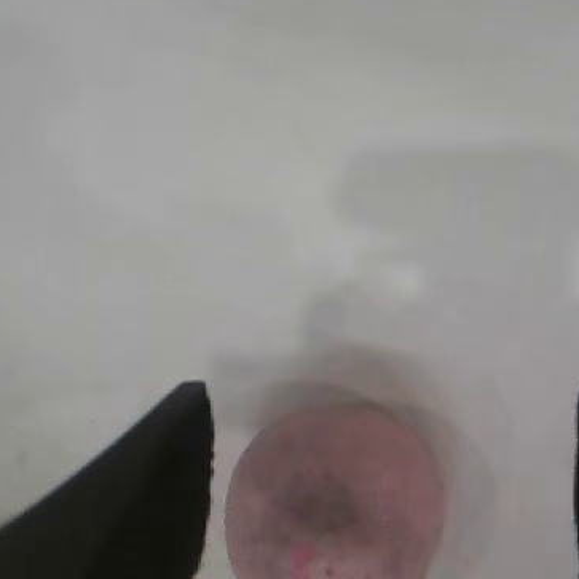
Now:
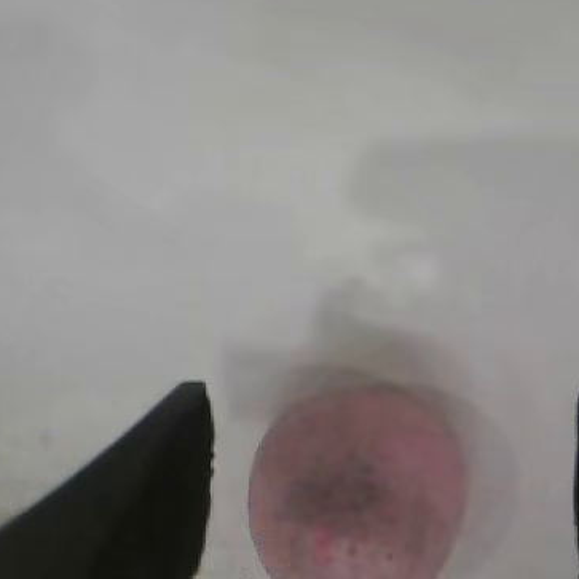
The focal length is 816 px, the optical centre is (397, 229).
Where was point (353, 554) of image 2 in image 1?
[330, 575]
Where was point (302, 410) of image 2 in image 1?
[280, 428]
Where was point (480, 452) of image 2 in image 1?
[461, 468]
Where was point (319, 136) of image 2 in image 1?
[298, 149]
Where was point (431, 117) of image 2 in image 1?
[410, 130]
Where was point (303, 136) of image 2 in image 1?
[282, 149]
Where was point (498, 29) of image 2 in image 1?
[477, 41]
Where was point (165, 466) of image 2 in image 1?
on the gripper
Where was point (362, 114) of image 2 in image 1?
[341, 127]
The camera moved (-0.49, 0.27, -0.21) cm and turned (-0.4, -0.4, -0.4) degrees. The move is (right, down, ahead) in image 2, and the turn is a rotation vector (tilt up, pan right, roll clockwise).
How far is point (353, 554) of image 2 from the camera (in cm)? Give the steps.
Match in image 1: (330, 575)
Lens distortion: small
With the camera's turn undone = (330, 575) rotated by (0.4, 0.4, 0.4) degrees = (334, 568)
Parallax in x = 334 - 353 = -19 px
Pixels from centre = 334 - 397 = -63 px
Depth = (focal length * move right - pixels from centre * move ahead) / parallax = (816 * (-0.49) - (-63) * (-0.21)) / (-19) = (-399.84 - 13.23) / (-19) = -413.07 / (-19) = 21.7 cm
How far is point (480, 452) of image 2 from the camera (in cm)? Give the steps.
Match in image 1: (461, 468)
Lens distortion: small
With the camera's turn undone = (461, 468) rotated by (0.4, 0.4, 0.4) degrees = (465, 462)
Parallax in x = 465 - 480 = -15 px
Pixels from centre = 465 - 397 = 68 px
Depth = (focal length * move right - pixels from centre * move ahead) / parallax = (816 * (-0.49) - 68 * (-0.21)) / (-15) = (-399.84 - (-14.28)) / (-15) = -385.56 / (-15) = 25.7 cm
